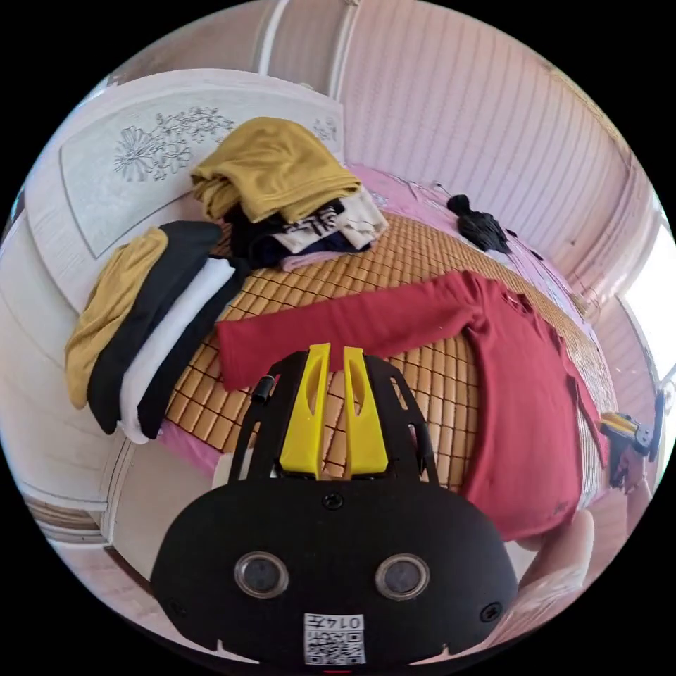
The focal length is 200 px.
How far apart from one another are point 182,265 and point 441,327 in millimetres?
394

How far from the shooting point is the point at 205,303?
23.5cm

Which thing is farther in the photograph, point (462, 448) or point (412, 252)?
point (412, 252)

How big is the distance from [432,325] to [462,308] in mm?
93

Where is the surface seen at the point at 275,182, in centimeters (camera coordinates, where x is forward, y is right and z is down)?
(21.0, -9.1, -22.4)

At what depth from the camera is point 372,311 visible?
319 millimetres

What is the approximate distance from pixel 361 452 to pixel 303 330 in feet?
0.763

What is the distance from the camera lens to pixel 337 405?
0.237 metres

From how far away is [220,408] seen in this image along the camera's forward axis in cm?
21.0

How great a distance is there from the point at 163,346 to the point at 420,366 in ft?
1.145

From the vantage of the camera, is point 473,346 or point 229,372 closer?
point 229,372

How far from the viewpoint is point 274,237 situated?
0.964 ft

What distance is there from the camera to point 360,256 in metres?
0.416

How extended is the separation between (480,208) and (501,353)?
165.6 centimetres

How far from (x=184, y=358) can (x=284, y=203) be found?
0.241m

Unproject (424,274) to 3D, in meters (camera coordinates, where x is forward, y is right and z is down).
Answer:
(0.420, 0.194, -0.163)

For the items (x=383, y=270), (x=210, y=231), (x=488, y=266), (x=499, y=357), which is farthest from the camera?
(x=488, y=266)

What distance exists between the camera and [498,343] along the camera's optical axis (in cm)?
33.1

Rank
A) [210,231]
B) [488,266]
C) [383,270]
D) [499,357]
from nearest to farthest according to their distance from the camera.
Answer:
[210,231], [499,357], [383,270], [488,266]

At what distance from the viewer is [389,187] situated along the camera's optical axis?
88.4 centimetres

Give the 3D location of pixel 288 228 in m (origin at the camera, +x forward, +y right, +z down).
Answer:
(0.274, -0.083, -0.183)

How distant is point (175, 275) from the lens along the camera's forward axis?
0.188 m

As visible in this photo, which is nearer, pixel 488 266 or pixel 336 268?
pixel 336 268
